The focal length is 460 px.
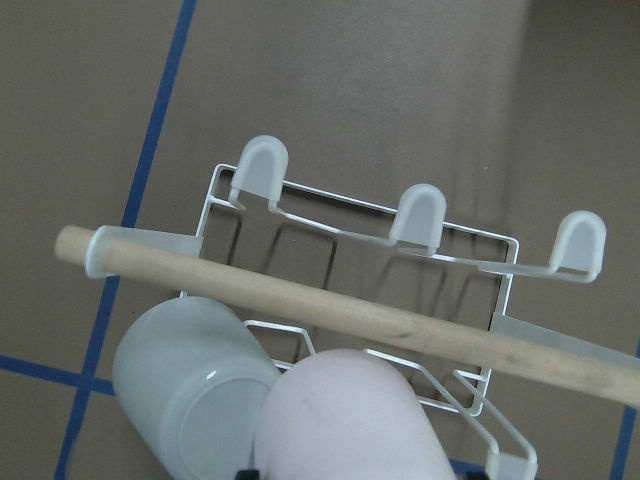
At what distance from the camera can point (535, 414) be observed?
1.135 feet

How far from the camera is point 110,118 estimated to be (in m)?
0.342

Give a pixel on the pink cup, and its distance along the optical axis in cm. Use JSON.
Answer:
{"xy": [351, 419], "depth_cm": 14.4}

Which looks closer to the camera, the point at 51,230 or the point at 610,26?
the point at 51,230

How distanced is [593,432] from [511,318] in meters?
0.111

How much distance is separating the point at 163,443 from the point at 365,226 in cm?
21.0

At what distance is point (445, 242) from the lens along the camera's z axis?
34.7 centimetres

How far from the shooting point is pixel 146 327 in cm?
21.5

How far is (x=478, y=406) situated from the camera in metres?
0.344

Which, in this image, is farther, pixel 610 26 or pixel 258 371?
pixel 610 26

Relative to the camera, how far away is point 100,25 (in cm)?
34.4

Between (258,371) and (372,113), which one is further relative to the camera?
(372,113)

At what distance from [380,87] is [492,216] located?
0.425ft

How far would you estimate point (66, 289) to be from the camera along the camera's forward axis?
1.103 ft

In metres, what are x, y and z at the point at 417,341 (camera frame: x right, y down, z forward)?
(0.036, 0.038, 0.172)

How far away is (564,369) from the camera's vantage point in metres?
0.172

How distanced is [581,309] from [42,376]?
1.318 feet

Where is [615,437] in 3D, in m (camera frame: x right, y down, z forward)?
(0.223, 0.151, 0.348)
